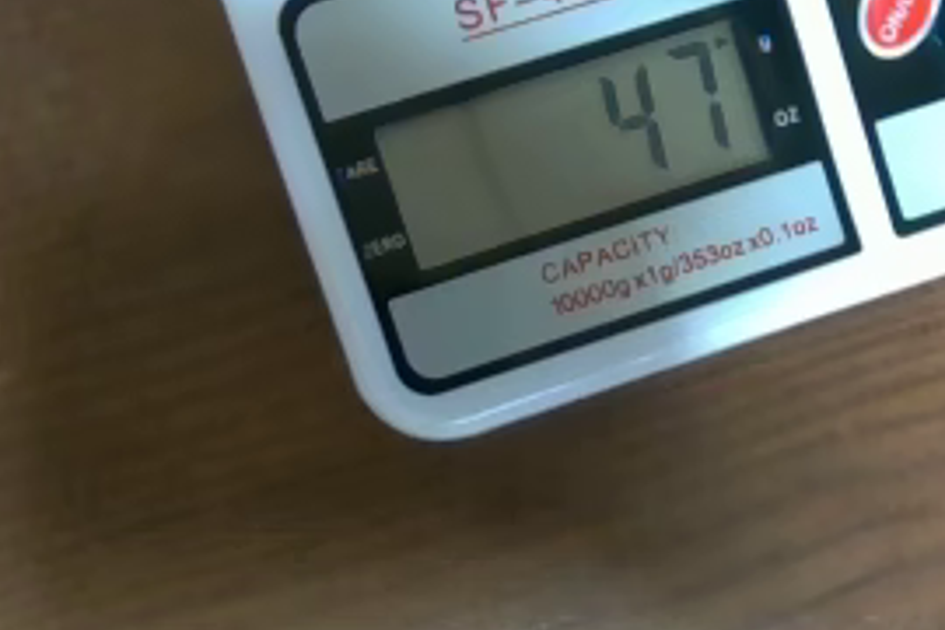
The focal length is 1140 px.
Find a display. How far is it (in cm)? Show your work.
Position in the image: (628, 127)
Endpoints: (395, 201), (752, 86)
Size in pixels = sqrt((752 - 395)^2 + (201 - 86)^2) = 375 px
Physical size: about 5.1 cm
Distance from the camera = focal length * physical size / size in pixels = 1140 * 5.1 / 375 = 15.5 cm
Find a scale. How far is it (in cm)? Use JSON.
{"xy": [687, 82], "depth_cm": 15.4}
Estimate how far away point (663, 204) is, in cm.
15.6
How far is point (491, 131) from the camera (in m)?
0.151
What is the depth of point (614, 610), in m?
0.169
